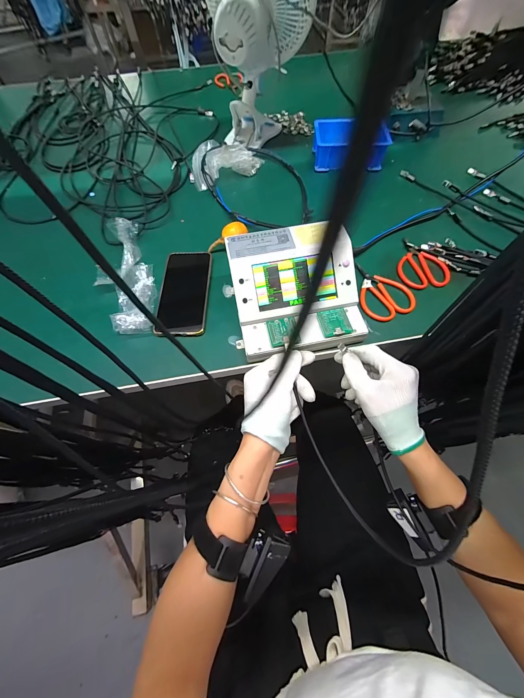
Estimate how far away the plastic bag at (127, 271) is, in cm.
42.5
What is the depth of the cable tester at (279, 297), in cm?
37.5
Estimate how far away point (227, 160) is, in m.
0.55
